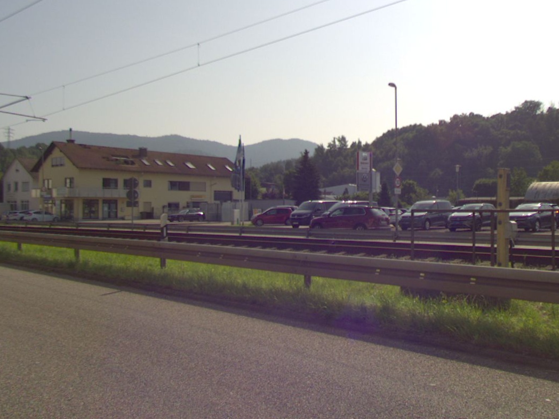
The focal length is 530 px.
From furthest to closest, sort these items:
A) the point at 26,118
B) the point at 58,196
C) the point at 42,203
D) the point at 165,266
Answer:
the point at 42,203 > the point at 58,196 > the point at 26,118 > the point at 165,266

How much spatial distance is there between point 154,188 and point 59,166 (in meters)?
11.9

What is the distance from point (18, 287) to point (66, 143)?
222 ft

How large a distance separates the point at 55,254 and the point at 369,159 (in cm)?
2232

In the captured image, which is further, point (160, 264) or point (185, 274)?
point (160, 264)

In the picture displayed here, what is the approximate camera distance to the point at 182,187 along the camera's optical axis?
261ft

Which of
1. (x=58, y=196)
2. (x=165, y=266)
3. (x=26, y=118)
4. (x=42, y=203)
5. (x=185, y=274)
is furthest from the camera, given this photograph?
(x=42, y=203)

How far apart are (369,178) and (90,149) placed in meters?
51.4

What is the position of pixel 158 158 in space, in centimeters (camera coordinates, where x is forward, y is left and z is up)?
(8145, 1769, 743)

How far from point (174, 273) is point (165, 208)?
68966mm

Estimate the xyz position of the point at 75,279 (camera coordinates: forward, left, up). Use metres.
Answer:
(11.70, 4.18, -1.39)

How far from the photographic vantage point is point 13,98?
31299 millimetres

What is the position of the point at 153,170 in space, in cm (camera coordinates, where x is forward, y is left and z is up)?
(7660, 1720, 536)

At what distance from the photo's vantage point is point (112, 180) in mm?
71719

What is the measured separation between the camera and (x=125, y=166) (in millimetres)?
76894

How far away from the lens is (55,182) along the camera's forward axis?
72128 mm

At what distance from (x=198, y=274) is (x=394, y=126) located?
66.8 feet

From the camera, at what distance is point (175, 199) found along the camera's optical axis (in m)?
78.7

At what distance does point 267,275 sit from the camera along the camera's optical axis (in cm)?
1001

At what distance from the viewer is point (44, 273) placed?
13101 mm

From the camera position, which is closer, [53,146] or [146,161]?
[53,146]

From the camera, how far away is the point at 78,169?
222 ft
